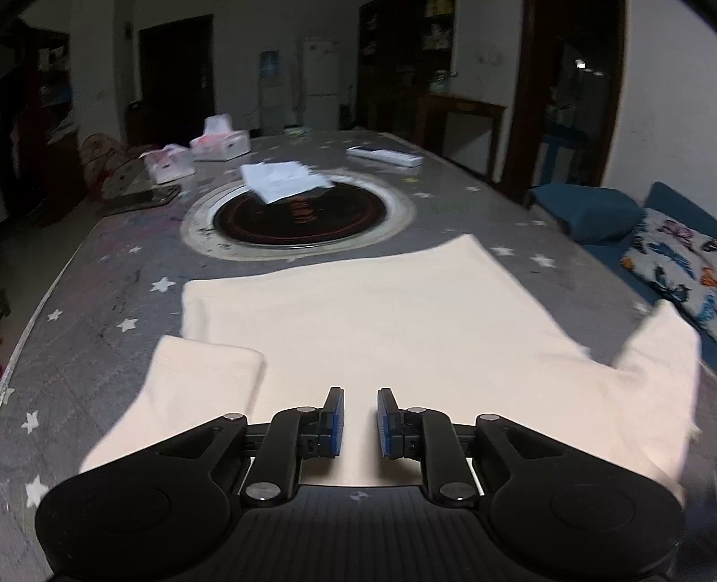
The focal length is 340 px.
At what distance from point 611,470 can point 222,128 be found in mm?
820

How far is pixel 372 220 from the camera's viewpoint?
15.40 inches

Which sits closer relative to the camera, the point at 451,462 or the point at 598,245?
the point at 451,462

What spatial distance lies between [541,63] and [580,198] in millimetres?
1544

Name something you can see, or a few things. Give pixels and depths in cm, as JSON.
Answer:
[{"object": "cream T-shirt", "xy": [372, 323], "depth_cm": 23.6}, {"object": "phone", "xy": [144, 202], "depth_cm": 44.1}, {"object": "round black hotplate", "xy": [298, 215], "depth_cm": 40.4}, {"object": "white cloth", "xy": [282, 179], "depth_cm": 49.4}, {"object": "grey star-patterned table", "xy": [103, 287], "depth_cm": 27.4}, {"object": "remote", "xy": [386, 156], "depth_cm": 60.1}]

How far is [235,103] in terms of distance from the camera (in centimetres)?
357.3

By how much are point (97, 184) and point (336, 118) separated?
3057 millimetres

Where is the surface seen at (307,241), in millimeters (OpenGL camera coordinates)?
(-56, 78, -345)

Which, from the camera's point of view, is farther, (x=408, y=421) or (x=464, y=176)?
(x=464, y=176)

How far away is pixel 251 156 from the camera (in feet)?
2.102

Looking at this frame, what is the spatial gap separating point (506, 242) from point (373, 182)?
245 mm

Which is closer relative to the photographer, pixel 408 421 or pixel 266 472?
pixel 266 472

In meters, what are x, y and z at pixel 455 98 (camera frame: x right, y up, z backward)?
(0.627, 1.428, -1.792)

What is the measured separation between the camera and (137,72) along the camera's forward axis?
266.2 cm

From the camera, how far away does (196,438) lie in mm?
79

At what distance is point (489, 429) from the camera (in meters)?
0.087

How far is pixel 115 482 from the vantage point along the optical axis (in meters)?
0.050

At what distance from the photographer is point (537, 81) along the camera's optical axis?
1.670m
